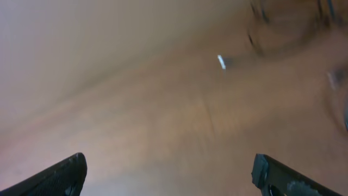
* **forward gap from the jaw tips along the tool axis to the pale plug at (221, 61):** 321 millimetres.
* **the pale plug at (221, 61) left-right relation to gripper:** Right.
